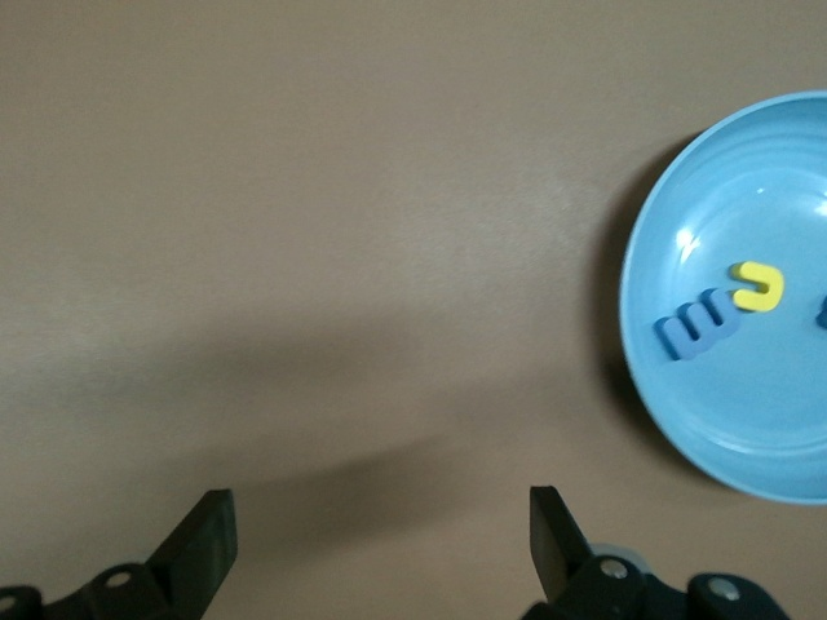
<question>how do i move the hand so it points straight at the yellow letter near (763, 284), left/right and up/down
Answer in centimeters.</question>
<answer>18.5 centimeters right, 6.3 centimeters up</answer>
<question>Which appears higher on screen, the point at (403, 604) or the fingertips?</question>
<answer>the fingertips</answer>
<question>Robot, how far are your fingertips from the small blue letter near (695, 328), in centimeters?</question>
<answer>17.8 centimeters</answer>
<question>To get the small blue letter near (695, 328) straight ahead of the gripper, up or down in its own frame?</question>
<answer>up</answer>
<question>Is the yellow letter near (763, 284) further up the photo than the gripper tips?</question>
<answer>yes</answer>
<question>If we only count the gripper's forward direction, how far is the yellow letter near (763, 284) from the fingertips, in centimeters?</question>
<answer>9.1 centimeters</answer>
